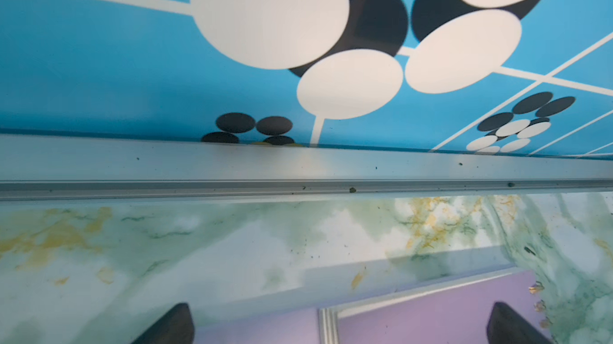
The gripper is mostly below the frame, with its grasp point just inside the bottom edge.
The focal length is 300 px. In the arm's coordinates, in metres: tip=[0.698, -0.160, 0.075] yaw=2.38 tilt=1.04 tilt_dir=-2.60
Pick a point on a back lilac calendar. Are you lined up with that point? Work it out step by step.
Back lilac calendar: pixel (425, 338)
Where the gripper would land if lowered straight down: (287, 321)
Error right in the image ≈ 0.074 m
Error up in the image ≈ -0.007 m
Image right, in the arm's axes = (cos(yaw), sin(yaw)) = (cos(2.38), sin(2.38)) = (-0.724, 0.690)
Image up, in the arm's axes = (-sin(yaw), cos(yaw)) = (-0.690, -0.724)
Move = error right · image right + error up · image up = 0.074 · (-0.724, 0.690) + (-0.007) · (-0.690, -0.724) = (-0.049, 0.056) m
Target = tip + move = (0.698, -0.160) + (-0.049, 0.056) = (0.649, -0.104) m
Length of the move = √((-0.049)² + 0.056²) = 0.074 m
Lined up (within 0.02 m)? 0.074 ≥ 0.02, so no
